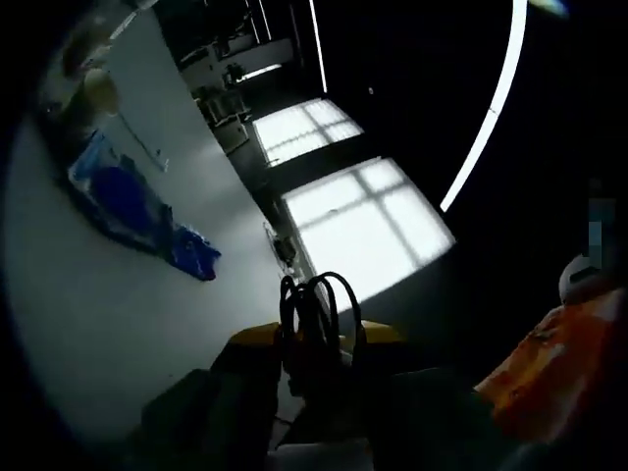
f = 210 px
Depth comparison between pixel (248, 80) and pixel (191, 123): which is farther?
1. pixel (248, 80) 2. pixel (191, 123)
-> 1
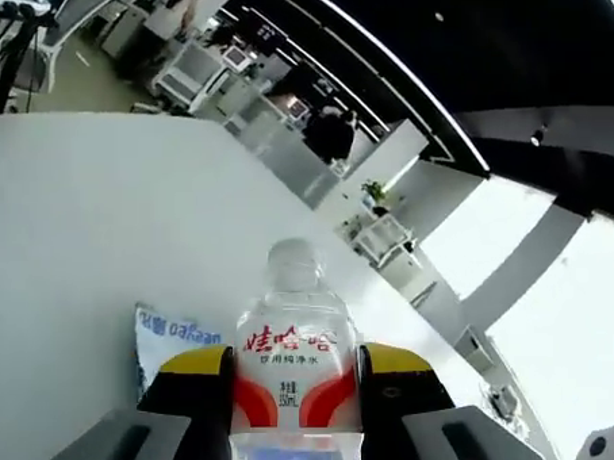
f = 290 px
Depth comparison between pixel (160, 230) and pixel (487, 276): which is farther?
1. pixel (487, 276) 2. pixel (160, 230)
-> 1
